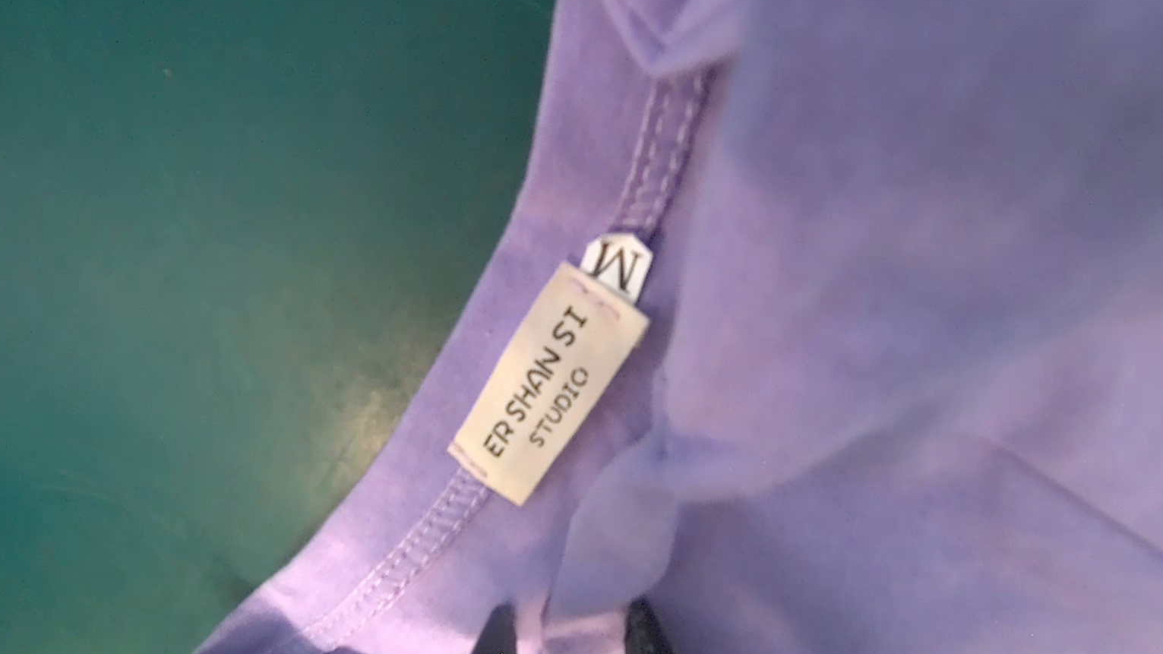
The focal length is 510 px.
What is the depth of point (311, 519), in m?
0.103
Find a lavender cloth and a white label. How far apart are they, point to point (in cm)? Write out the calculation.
Lavender cloth: at (873, 474), depth ≈ 7.7 cm
White label: at (579, 332), depth ≈ 8.0 cm
Offset in the image plane ≈ 4.8 cm
Depth offset = 8.0 − 7.7 = 0.3 cm
Total distance = √(offset in the image plane² + depth offset²) = √(4.8² + 0.3²) = 4.8 cm
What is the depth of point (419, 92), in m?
0.081
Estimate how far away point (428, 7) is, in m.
0.078
